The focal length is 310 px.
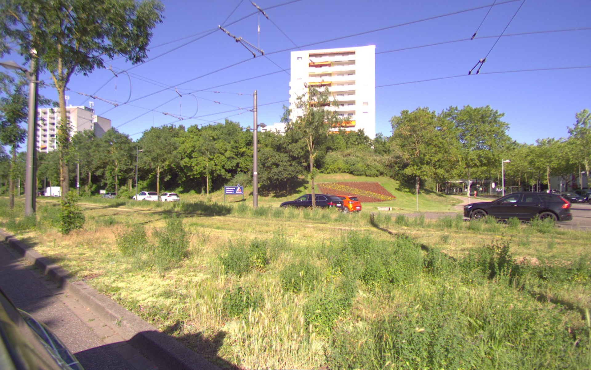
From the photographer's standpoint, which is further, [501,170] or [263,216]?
[501,170]

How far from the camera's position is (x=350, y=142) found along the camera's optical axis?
56.8 metres

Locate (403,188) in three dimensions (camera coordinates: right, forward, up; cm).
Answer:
(1577, 4302, -62)

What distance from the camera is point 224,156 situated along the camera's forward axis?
4717 centimetres

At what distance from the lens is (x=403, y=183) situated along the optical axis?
1785 inches

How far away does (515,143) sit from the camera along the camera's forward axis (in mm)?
64210

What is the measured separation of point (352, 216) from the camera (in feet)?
45.0

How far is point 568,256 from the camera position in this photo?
22.4 ft

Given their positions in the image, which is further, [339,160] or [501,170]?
[501,170]

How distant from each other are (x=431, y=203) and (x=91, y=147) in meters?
45.9

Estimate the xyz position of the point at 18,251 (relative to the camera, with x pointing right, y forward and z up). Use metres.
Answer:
(-6.71, 7.58, -1.61)

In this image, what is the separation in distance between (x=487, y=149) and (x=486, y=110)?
25.3 ft

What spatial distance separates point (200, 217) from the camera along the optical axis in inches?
632

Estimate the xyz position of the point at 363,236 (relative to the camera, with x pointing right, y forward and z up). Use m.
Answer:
(2.31, 9.73, -1.63)

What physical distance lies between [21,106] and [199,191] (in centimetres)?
3565

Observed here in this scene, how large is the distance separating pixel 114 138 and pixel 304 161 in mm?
23441

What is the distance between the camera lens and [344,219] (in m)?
13.7

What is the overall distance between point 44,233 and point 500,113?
74.7 meters

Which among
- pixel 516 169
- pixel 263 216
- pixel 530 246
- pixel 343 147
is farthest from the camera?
pixel 516 169

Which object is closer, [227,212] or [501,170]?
[227,212]

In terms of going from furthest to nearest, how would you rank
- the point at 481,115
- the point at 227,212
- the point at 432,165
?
the point at 481,115
the point at 432,165
the point at 227,212

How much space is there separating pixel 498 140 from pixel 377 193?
139 ft

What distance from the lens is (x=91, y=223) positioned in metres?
12.0
